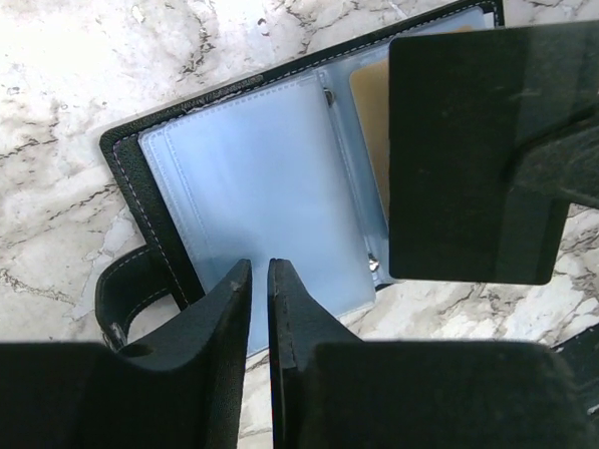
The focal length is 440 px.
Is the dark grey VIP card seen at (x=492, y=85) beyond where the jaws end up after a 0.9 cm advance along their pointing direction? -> Yes.
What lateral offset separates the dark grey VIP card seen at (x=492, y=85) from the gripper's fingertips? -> 65 mm right.
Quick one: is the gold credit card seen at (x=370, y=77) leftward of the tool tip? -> No.
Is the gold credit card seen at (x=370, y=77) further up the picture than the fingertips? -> Yes.
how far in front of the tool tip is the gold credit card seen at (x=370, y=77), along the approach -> Approx. 51 mm.
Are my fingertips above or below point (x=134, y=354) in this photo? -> Above.
